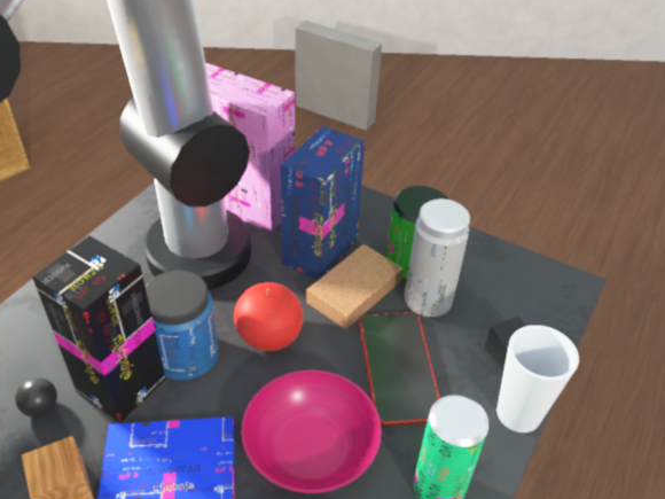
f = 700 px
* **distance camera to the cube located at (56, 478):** 0.658 meters
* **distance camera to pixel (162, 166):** 0.767 meters
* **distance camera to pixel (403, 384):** 0.800 meters
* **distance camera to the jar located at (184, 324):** 0.738 meters
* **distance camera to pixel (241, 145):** 0.803 meters
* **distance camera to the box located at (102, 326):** 0.662 meters
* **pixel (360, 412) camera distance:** 0.754 meters
